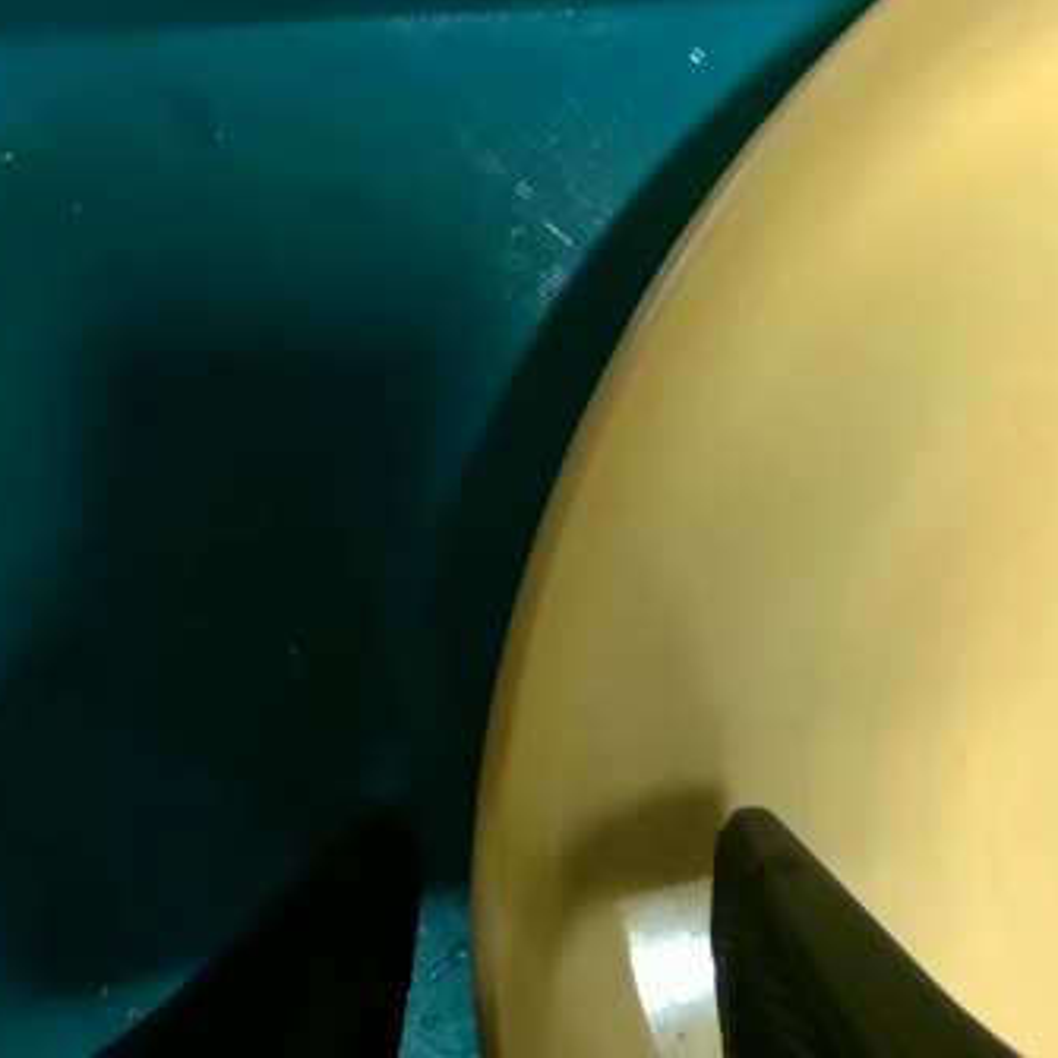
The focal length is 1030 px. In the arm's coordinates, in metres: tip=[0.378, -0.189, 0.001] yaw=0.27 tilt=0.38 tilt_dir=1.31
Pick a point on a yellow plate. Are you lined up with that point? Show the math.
Yellow plate: at (1050, 579)
Where the gripper would land: (555, 855)
Error right in the picture ≈ 0.051 m
Error up in the picture ≈ 0.023 m
Picture right, in the arm's axes = (cos(yaw), sin(yaw)) = (cos(0.27), sin(0.27)) = (0.964, 0.267)
Picture up, in the arm's axes = (-sin(yaw), cos(yaw)) = (-0.267, 0.964)
Move = error right × picture right + error up × picture up = 0.051 × (0.964, 0.267) + 0.023 × (-0.267, 0.964) = (0.043, 0.036) m
Target = tip + move = (0.378, -0.189) + (0.043, 0.036) = (0.421, -0.153) m
Length of the move = √(0.043² + 0.036²) = 0.056 m
Lined up (within 0.02 m)? 0.056 ≥ 0.02, so no
